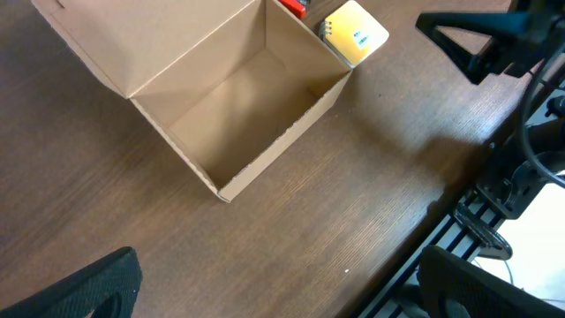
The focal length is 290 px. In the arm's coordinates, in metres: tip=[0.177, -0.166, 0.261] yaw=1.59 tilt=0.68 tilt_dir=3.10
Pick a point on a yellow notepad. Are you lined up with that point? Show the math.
Yellow notepad: at (354, 34)
Going straight down, the gripper lands at: (269, 233)
Offset right in the picture ≈ 0.115 m
Offset up in the picture ≈ 0.280 m
Picture right, in the arm's axes = (cos(yaw), sin(yaw)) = (cos(1.59), sin(1.59)) = (-0.019, 1.000)
Picture up, in the arm's axes = (-sin(yaw), cos(yaw)) = (-1.000, -0.019)
Move = offset right × picture right + offset up × picture up = 0.115 × (-0.019, 1.000) + 0.280 × (-1.000, -0.019) = (-0.282, 0.110) m
New position = tip + move = (0.177, -0.166) + (-0.282, 0.110) = (-0.105, -0.056) m
Distance to move = √((-0.282)² + 0.110²) = 0.303 m
Lined up (within 0.02 m)? 0.303 ≥ 0.02, so no
